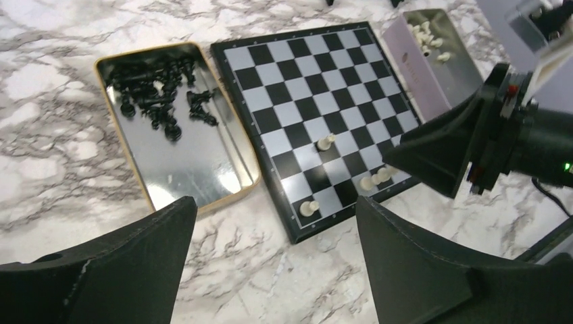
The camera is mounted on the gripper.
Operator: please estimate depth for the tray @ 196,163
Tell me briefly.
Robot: Along the camera's viewing axis, the tray @ 196,163 is 13.8 inches out.
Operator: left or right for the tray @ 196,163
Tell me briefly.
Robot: Horizontally, the tray @ 196,163 is offset from the gripper to the left.
